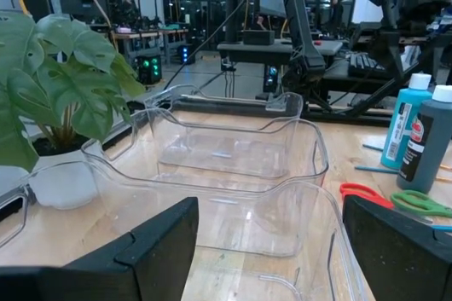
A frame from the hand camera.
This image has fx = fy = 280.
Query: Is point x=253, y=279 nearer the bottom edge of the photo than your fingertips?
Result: yes
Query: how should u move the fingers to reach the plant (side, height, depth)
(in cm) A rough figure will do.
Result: left by 18, then up by 2, then forward by 16
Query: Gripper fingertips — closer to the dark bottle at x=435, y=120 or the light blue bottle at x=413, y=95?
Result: dark bottle
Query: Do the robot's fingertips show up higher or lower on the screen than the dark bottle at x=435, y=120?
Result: lower
